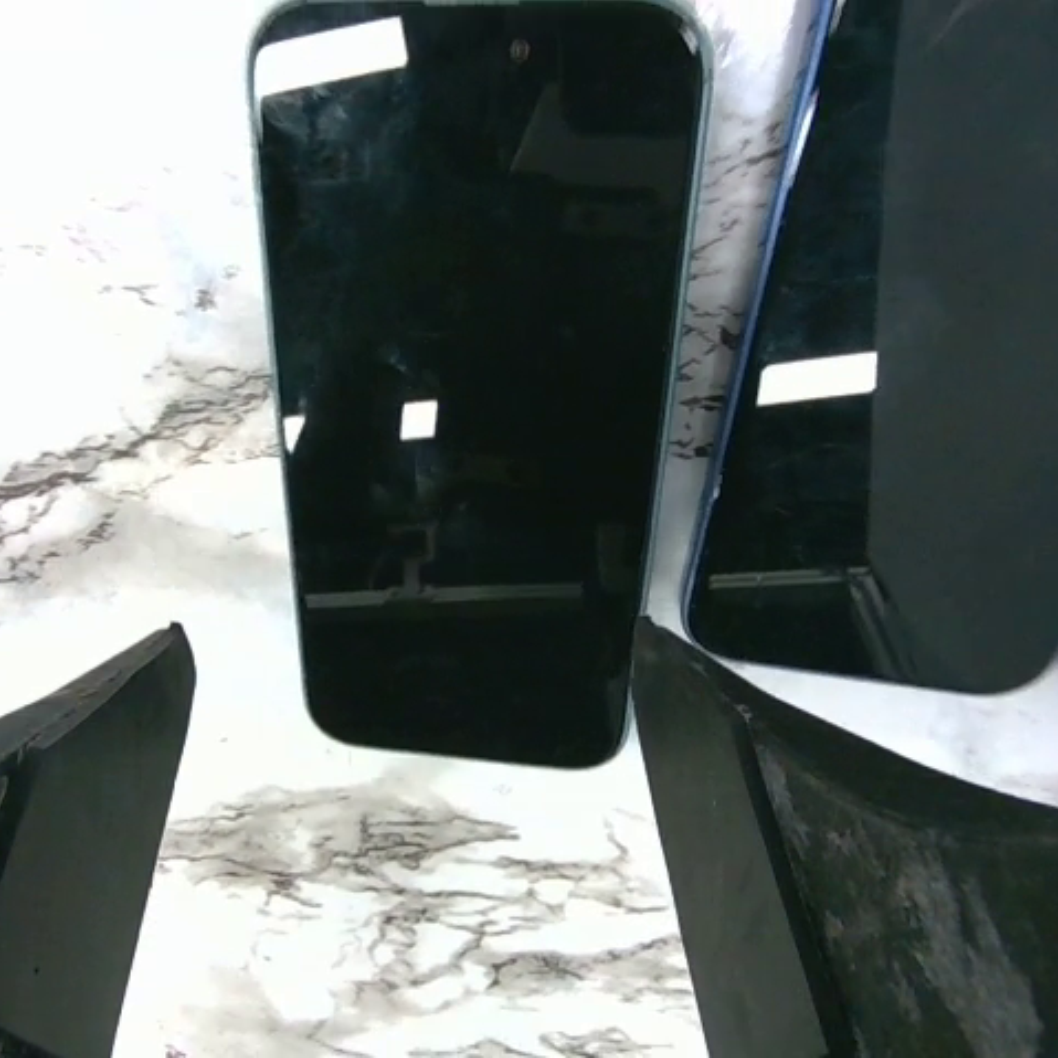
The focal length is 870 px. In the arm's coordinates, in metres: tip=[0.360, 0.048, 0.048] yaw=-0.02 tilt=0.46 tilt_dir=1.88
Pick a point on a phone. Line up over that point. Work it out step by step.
Phone: pixel (475, 168)
Where the gripper would land: (435, 575)
Gap right in the picture ≈ 0.008 m
Gap up in the picture ≈ 0.075 m
Picture right, in the arm's axes = (cos(yaw), sin(yaw)) = (cos(-0.02), sin(-0.02)) = (1.000, -0.020)
Picture up, in the arm's axes = (-sin(yaw), cos(yaw)) = (0.020, 1.000)
Move = gap right * picture right + gap up * picture up = 0.008 * (1.000, -0.020) + 0.075 * (0.020, 1.000) = (0.009, 0.075) m
Goal = tip + move = (0.360, 0.048) + (0.009, 0.075) = (0.369, 0.123) m
Distance to move = sqrt(0.009^2 + 0.075^2) = 0.076 m
Lined up before moving (within 0.02 m)? 0.076 >= 0.02, so no
